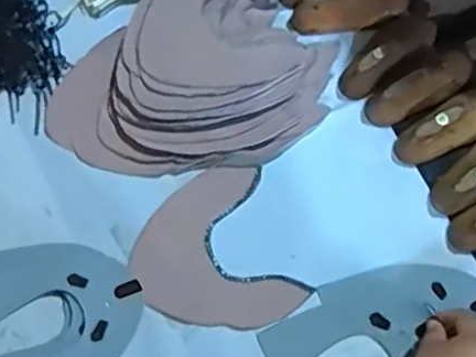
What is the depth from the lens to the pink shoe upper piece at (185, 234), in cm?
67.5
